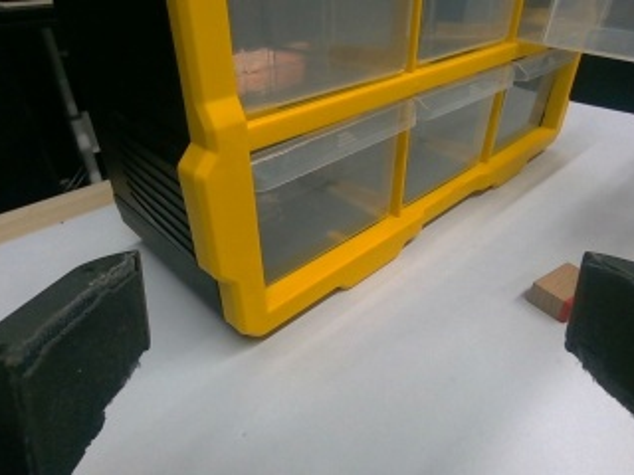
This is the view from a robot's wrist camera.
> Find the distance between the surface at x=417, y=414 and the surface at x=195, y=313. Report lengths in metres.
Estimated: 0.137 m.
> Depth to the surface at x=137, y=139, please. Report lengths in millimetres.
Looks like 224 mm.
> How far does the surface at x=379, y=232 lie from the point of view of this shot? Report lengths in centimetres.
The camera is 28.4 cm from the surface at x=379, y=232.
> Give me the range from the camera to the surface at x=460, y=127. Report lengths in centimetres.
Estimated at 31.9 cm.
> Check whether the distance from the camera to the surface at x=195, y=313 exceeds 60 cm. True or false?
false
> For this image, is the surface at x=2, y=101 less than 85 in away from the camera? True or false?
true
